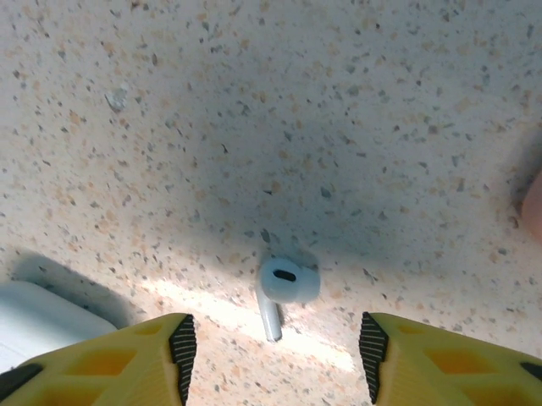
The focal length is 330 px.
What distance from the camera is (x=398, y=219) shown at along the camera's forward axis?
0.376ft

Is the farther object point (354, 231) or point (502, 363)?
point (354, 231)

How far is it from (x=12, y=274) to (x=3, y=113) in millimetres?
65

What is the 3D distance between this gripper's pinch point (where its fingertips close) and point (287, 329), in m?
0.04

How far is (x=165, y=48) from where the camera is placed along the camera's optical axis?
0.372 feet

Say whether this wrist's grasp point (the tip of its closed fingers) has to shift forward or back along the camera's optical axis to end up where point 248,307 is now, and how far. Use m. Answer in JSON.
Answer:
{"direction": "forward", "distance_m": 0.034}

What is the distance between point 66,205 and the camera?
0.420 ft

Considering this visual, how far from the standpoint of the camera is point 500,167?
0.11m

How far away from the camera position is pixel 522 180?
108 mm

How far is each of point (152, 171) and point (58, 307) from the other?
6.3 cm

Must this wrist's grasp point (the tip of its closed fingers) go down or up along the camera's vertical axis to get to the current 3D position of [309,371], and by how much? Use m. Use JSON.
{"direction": "down", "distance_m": 0.030}

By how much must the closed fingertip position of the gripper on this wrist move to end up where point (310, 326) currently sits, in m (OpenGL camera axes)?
(0.013, -0.011, -0.032)

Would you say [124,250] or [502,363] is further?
[124,250]

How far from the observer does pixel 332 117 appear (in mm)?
111

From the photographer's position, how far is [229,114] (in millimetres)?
115

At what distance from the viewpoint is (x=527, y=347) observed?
117mm

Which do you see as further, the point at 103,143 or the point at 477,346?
the point at 103,143

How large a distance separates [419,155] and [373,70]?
32mm

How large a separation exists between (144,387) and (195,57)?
99 millimetres

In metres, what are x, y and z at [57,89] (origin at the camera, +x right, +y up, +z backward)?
(-0.079, 0.043, -0.121)

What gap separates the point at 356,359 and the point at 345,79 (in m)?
0.10

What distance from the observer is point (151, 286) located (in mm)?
130

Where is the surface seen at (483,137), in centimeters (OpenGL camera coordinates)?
(6.9, 2.2, -10.7)

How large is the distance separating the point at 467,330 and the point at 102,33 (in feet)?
0.55

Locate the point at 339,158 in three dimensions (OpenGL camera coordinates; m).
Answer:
(0.023, 0.016, -0.113)
